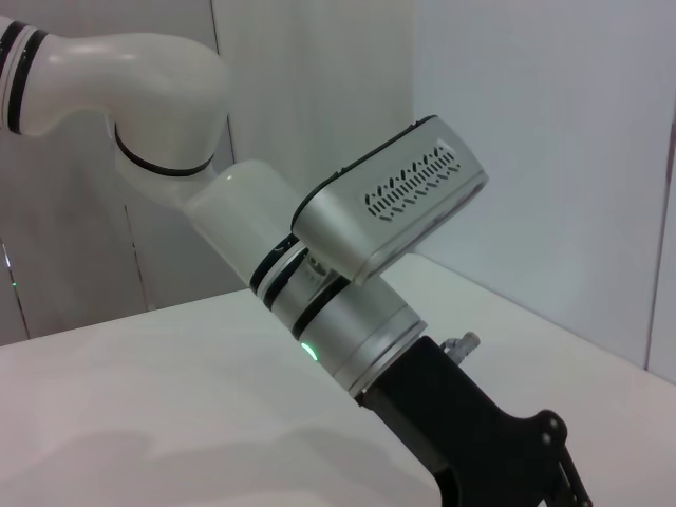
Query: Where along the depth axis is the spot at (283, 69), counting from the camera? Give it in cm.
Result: 158.3 cm
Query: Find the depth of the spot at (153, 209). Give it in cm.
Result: 190.0 cm
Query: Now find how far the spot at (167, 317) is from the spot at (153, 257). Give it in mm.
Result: 1259 mm
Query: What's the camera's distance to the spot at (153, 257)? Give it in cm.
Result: 194.5 cm
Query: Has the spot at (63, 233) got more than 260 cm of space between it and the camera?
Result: No
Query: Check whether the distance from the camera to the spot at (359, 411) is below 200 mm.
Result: No
